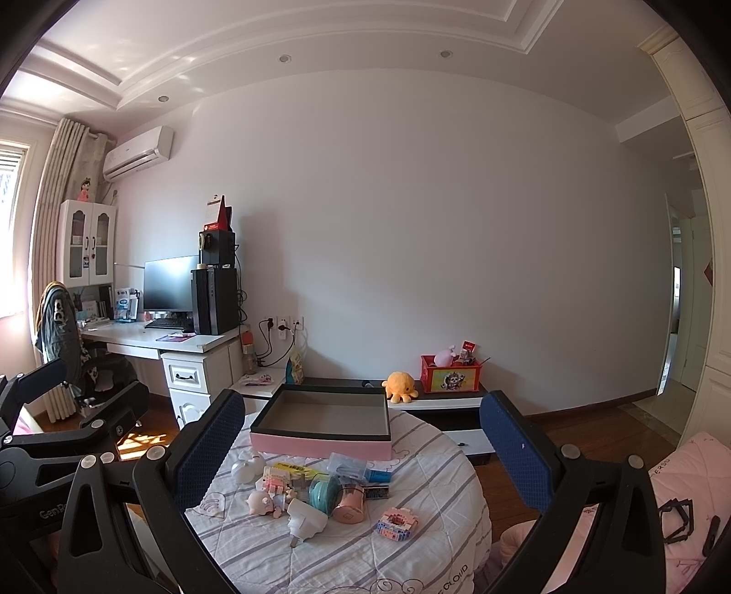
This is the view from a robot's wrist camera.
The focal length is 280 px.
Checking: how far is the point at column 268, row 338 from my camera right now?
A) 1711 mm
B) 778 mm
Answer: A
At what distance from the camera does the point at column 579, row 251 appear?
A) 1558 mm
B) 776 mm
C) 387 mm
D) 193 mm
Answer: A
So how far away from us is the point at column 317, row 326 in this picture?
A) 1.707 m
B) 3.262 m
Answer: A
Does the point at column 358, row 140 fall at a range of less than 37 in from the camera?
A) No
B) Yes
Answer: A
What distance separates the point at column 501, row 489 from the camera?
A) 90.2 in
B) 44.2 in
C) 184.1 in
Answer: B
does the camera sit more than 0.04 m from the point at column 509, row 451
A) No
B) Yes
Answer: B
